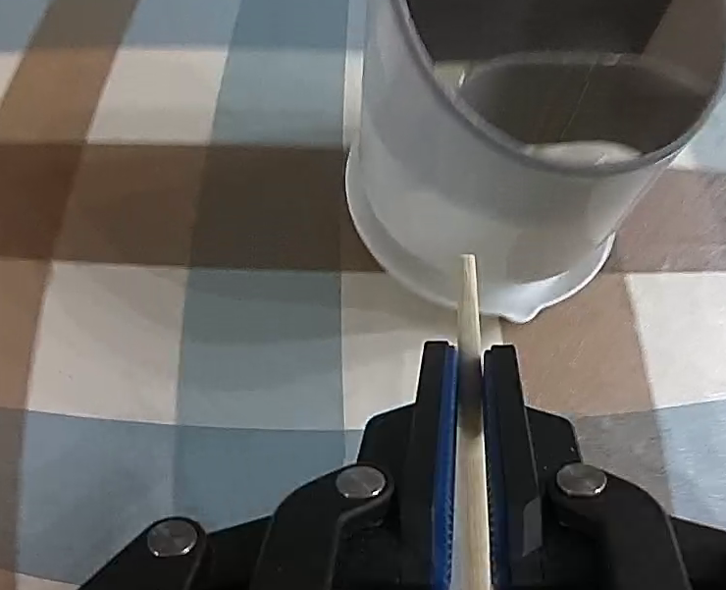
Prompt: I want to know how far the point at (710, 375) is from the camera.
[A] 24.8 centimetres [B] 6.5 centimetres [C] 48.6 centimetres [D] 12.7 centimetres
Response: A

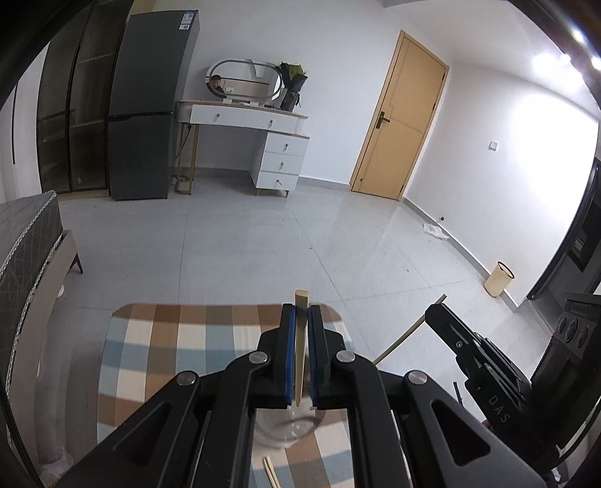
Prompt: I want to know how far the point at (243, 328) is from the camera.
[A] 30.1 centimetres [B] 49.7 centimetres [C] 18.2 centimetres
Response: B

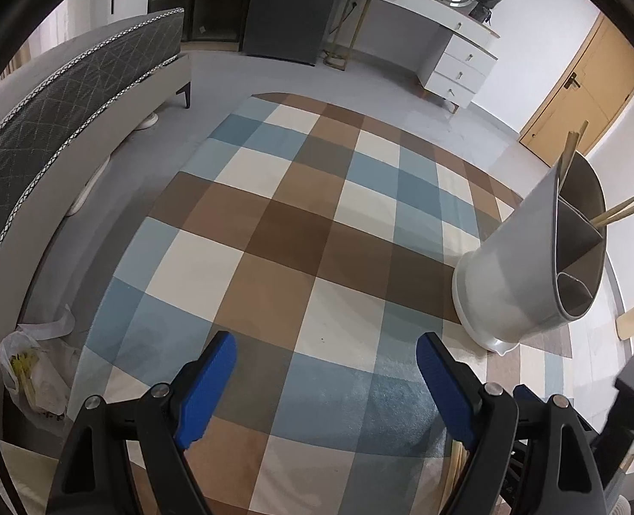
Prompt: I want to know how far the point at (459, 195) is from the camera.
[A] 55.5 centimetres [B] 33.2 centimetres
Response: B

